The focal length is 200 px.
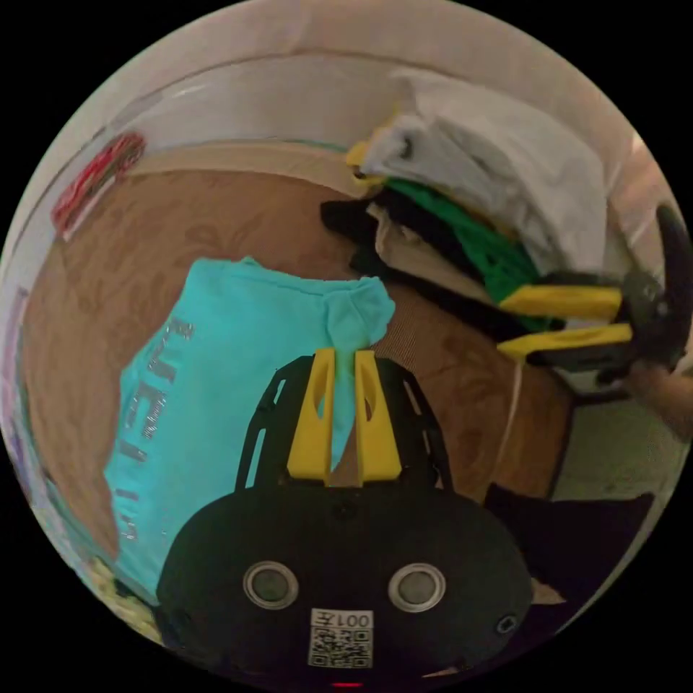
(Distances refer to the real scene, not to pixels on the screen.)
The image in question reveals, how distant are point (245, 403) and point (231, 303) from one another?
0.390 ft

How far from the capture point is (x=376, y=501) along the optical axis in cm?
4.8

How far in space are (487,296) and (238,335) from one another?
1.057 feet

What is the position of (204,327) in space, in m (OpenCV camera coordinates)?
(-0.175, -0.032, 0.207)

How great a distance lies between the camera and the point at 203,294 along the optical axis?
0.21m

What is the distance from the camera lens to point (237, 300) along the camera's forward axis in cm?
21.6

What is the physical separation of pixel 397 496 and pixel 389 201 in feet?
0.97

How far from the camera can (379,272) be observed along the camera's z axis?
9.51 inches

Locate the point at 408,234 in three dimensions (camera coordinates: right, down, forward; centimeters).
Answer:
(7.6, -15.4, 23.1)

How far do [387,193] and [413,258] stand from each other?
101mm

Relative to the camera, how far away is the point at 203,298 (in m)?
0.21

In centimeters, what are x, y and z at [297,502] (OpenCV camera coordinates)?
(-1.5, 4.2, 4.8)

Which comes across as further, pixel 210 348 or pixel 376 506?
pixel 210 348

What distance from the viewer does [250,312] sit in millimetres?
216

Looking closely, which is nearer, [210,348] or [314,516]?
[314,516]

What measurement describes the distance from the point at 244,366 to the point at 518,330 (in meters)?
0.37

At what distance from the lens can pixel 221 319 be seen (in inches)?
8.32

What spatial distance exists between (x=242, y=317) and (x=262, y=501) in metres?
0.21

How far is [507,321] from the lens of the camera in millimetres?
242

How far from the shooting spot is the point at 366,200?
0.801 feet
